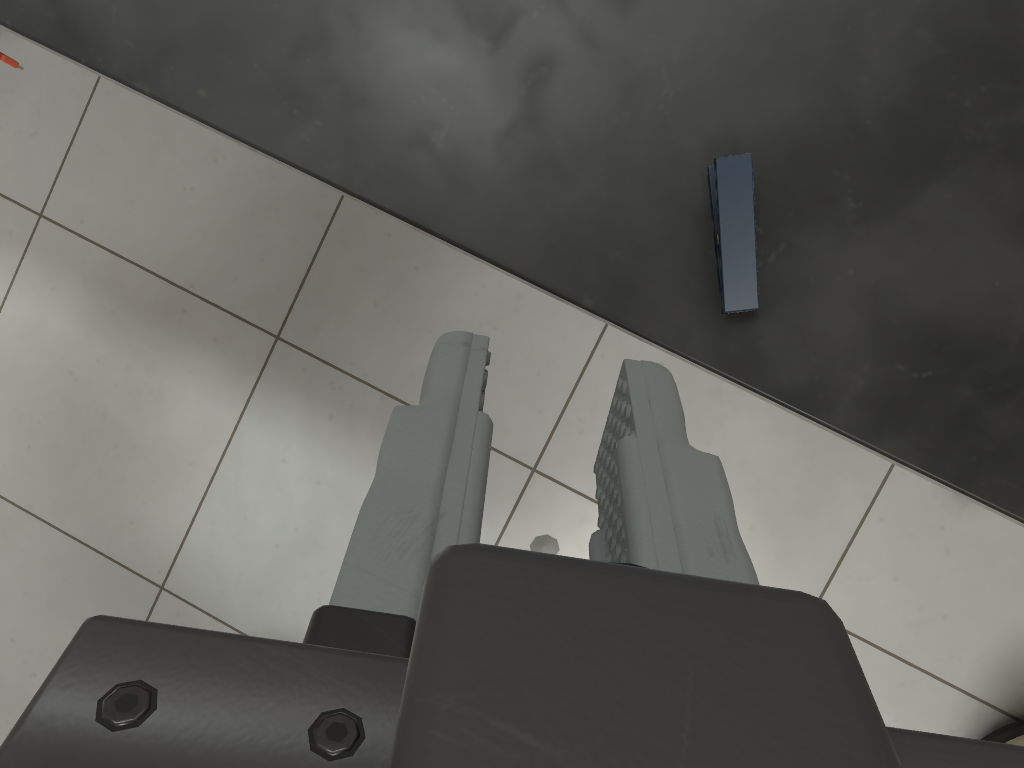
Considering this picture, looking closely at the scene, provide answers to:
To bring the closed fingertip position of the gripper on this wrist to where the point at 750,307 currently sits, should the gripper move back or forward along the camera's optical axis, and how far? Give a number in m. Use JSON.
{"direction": "forward", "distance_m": 0.062}

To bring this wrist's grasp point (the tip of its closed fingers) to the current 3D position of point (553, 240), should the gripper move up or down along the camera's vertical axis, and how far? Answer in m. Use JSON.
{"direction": "up", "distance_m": 0.048}

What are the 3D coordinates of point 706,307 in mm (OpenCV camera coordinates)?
(59, -23, 227)

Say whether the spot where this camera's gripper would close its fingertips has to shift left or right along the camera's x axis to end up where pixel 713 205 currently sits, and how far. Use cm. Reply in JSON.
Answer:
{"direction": "right", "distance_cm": 5.3}

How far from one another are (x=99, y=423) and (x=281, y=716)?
1156 millimetres

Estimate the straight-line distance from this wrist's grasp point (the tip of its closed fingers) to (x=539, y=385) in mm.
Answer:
830

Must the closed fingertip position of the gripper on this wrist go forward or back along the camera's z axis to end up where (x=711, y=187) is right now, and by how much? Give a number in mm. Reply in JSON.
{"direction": "forward", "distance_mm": 65}

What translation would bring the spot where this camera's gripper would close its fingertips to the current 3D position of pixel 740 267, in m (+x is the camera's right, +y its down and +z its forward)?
(0.059, -0.038, 0.058)

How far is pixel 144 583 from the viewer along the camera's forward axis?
1068 mm

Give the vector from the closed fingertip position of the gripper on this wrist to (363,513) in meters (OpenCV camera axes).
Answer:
(-0.027, 0.014, -0.057)

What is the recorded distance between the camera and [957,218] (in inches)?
8.56

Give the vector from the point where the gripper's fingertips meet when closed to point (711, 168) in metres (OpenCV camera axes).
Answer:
(0.052, -0.068, 0.065)

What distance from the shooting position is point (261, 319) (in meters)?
1.034

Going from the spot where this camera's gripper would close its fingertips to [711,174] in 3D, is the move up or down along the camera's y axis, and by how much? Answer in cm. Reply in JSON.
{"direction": "up", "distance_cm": 6.6}

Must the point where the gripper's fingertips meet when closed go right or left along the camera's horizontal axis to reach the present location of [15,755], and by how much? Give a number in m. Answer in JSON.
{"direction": "left", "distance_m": 0.046}

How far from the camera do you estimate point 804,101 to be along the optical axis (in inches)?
8.74

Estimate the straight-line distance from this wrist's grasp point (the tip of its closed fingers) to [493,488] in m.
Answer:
0.852

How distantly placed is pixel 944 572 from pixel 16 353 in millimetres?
1292

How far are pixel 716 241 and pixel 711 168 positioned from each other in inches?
0.88

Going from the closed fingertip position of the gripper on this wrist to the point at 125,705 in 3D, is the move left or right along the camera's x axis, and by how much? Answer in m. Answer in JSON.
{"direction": "left", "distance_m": 0.039}
